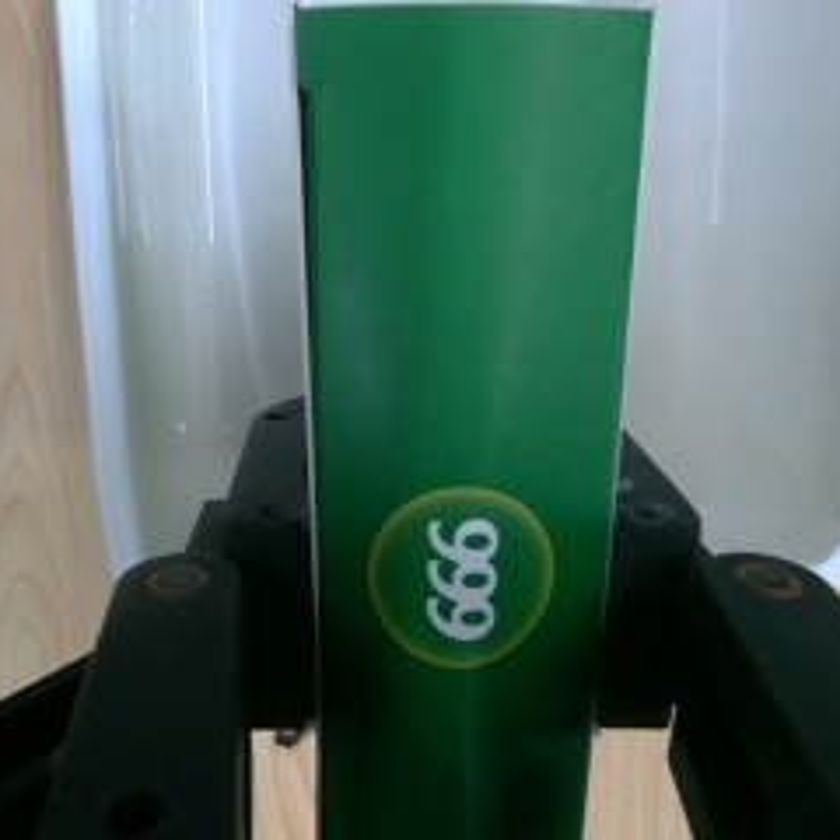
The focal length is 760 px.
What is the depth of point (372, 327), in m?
0.065
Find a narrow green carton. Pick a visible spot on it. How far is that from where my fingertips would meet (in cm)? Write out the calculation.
Where the fingertips would meet: pixel (426, 463), depth ≈ 11.2 cm
Narrow green carton: pixel (474, 103), depth ≈ 6.0 cm
Ahead = object depth − fingertip depth = 6.0 − 11.2 = -5.2 cm
Right of the fingertips ≈ 0.0 cm
Down from the fingertips ≈ -3.2 cm
Straight-line distance = √(ahead² + right² + down²) = √((-5.2)² + 0.0² + (-3.2)²) = 6.1 cm
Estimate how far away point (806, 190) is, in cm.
29.2
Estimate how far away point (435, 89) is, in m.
0.060
